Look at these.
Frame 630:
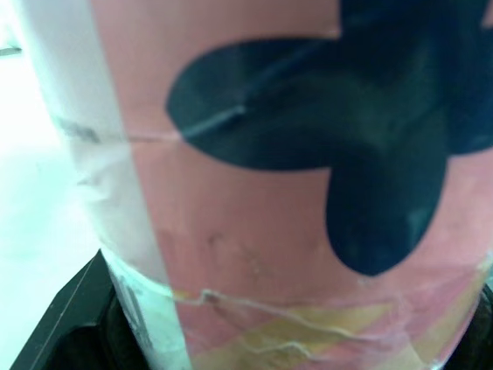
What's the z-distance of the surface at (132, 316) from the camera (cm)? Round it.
6

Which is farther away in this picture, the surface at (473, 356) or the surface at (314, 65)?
surface at (473, 356)

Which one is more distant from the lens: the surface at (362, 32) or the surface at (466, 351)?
surface at (466, 351)

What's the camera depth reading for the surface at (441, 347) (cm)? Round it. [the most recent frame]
6

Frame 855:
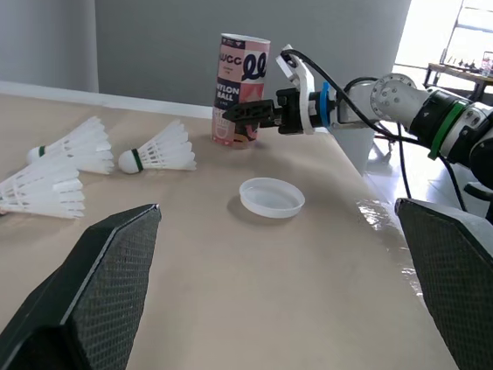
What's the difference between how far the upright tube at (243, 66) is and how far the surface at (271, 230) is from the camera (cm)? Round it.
14

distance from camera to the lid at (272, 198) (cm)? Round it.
36

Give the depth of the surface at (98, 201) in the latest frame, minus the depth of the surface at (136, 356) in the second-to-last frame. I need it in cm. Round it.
25

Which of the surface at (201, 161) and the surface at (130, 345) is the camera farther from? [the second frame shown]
surface at (201, 161)

